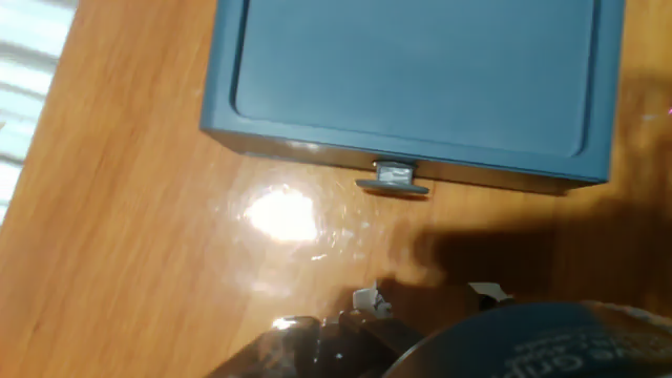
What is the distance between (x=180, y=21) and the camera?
186mm
